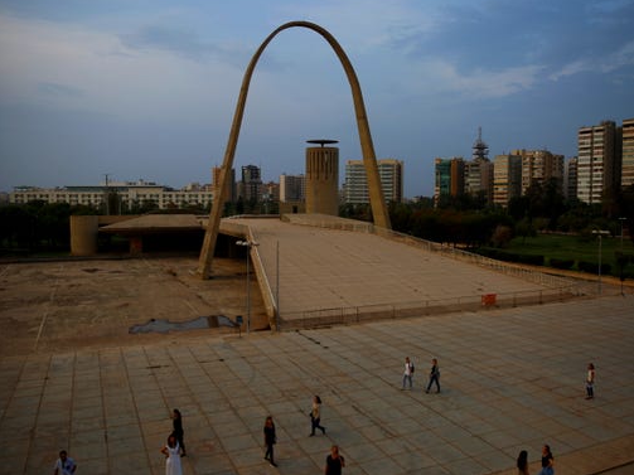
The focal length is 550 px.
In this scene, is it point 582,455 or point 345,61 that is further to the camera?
point 345,61

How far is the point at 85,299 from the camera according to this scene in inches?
1350

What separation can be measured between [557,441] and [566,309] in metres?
17.3

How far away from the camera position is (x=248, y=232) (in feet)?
133

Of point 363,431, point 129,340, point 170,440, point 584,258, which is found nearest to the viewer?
point 170,440

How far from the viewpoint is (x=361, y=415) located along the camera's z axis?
14.6 meters

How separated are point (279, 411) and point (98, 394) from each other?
18.2 feet

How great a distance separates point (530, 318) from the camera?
26307mm

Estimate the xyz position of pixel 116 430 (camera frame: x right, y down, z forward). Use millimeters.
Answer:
(-4980, 4803, 13808)

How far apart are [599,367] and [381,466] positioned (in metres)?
10.8

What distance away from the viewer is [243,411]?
14970 millimetres

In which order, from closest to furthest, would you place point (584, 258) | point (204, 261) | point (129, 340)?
point (129, 340)
point (204, 261)
point (584, 258)

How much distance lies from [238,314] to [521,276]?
60.1 ft

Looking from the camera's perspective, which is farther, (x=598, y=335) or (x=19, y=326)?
(x=19, y=326)

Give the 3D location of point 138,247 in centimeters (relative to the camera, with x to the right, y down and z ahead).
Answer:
(-2062, 117, 6412)

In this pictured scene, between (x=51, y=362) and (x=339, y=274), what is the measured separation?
17277mm

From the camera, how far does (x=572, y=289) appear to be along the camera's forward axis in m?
34.4

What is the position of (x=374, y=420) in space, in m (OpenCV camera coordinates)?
(1.52, 4.78, 14.22)

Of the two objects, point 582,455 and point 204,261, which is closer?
point 582,455

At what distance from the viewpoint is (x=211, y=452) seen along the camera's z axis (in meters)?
12.5

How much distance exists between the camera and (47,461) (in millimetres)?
12188

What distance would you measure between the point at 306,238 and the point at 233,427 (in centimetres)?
2853

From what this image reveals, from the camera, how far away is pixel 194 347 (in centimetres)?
2161
